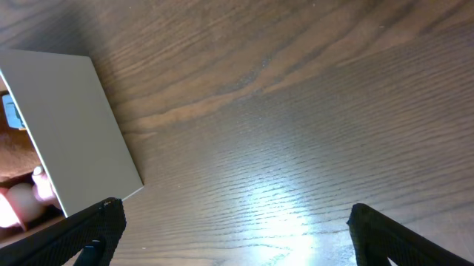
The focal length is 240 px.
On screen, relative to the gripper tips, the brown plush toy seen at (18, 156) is higher.
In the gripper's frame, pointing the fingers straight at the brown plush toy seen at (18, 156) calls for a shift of 0.272 m left and 0.080 m down.
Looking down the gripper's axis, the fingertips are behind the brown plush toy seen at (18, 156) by 0.184 m.
